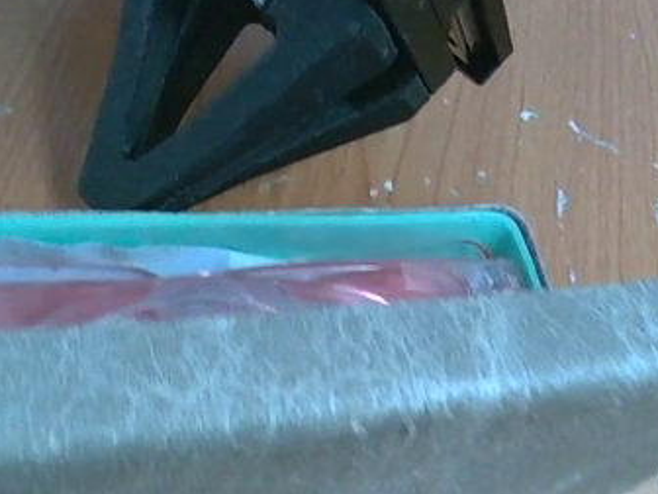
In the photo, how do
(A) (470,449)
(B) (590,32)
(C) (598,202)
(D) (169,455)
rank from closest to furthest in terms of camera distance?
(D) (169,455) < (A) (470,449) < (C) (598,202) < (B) (590,32)

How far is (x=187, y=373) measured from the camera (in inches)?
3.55

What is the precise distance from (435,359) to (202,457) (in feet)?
0.103

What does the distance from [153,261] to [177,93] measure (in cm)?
4.4

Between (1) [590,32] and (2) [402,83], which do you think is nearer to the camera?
(2) [402,83]

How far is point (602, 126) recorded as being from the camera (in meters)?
0.262

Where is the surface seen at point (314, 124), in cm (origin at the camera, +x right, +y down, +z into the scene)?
(-0.3, -2.7, 17.6)

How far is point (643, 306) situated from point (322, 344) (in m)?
0.046

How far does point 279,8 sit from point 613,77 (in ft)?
0.548

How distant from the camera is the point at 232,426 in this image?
88 millimetres

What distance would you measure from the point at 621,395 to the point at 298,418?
4.6 centimetres

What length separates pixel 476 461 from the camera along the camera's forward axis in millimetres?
115

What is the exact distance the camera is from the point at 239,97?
0.162 metres

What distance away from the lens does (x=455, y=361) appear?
9.7 centimetres

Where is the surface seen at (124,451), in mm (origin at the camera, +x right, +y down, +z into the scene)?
(-23, 23, 85)

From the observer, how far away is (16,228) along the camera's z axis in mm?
161

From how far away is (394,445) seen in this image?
10.1 centimetres

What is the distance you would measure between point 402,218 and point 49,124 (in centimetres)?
9.4

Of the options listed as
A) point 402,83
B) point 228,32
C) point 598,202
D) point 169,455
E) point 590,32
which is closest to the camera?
point 169,455

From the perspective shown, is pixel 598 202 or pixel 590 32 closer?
pixel 598 202

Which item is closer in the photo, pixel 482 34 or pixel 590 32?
pixel 482 34

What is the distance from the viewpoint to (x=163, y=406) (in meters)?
0.087

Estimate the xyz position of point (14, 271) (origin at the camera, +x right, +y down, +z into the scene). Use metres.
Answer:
(-0.063, 0.005, 0.155)
